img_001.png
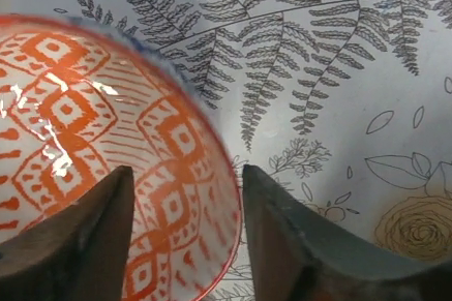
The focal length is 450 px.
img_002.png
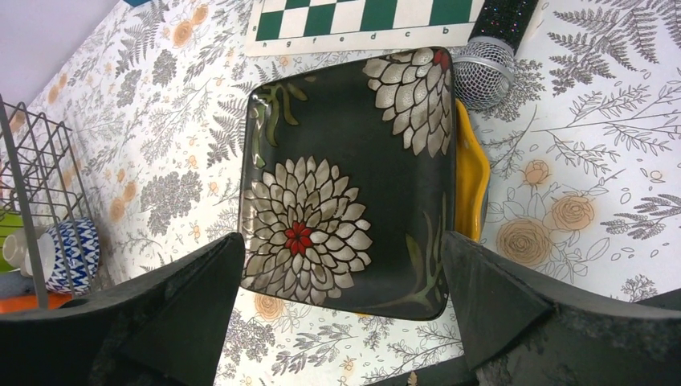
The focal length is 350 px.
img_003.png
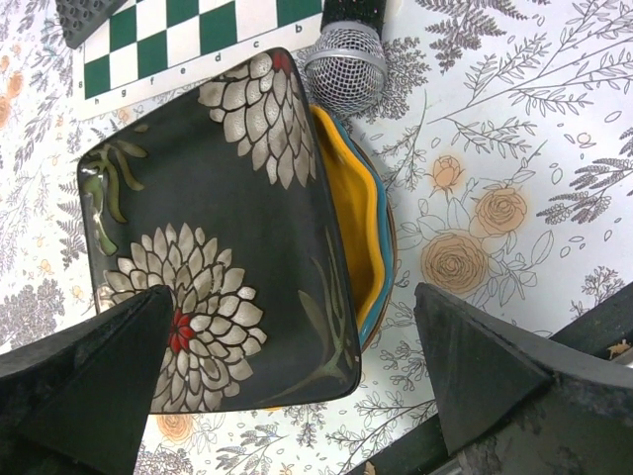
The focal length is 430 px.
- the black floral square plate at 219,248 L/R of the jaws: Left.
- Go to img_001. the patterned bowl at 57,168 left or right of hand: Left.
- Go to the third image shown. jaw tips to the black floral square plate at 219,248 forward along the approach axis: 9 cm.
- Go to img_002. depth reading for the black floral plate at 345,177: 29 cm.
